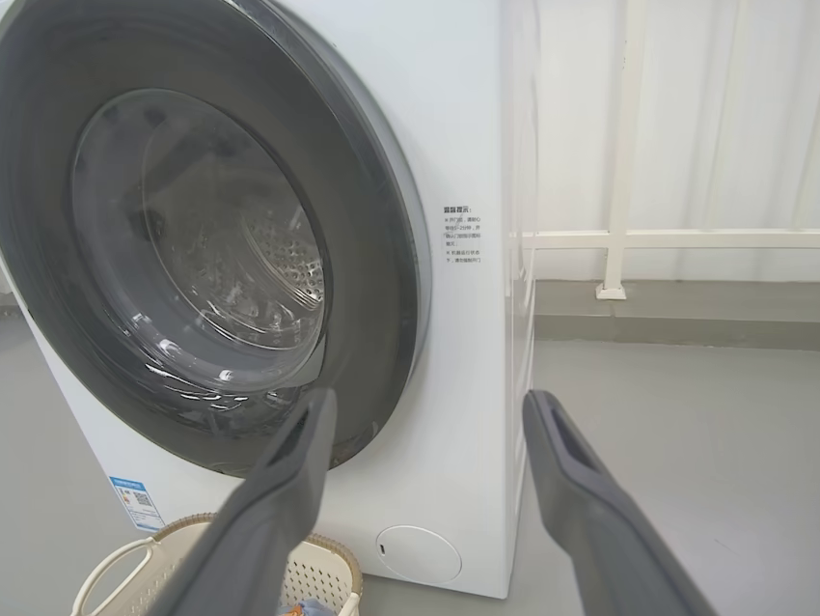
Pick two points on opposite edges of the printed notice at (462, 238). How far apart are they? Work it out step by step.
Actual size ≈ 4.4 cm
Endpoints: (462, 206), (462, 263)
Apparent size = 263 - 206 = 57 px
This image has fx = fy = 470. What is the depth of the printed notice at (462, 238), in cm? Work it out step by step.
Distance from the camera = focal length × actual size / apparent size = 470 × 4.4 / 57 = 36.3 cm
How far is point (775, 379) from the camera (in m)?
0.925
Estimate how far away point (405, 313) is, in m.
0.355
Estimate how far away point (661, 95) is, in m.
0.978
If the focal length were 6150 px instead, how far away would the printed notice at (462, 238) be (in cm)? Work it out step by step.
Distance from the camera = focal length × actual size / apparent size = 6150 × 4.4 / 57 = 474.7 cm
